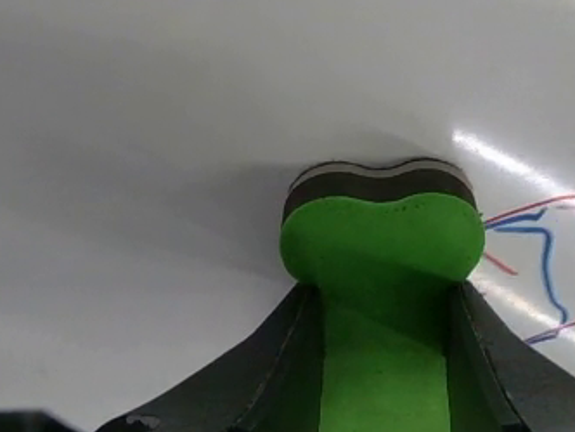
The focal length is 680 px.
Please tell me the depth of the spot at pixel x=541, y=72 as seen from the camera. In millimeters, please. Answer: About 123 mm.
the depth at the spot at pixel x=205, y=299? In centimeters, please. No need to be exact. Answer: Close to 15 cm.
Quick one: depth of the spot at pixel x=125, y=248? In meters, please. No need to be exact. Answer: The depth is 0.15 m.
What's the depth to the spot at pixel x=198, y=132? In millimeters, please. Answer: Close to 132 mm.
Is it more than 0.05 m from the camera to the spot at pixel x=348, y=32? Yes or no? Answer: Yes
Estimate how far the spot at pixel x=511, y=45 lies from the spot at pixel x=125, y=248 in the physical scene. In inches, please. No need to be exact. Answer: 3 in or so.
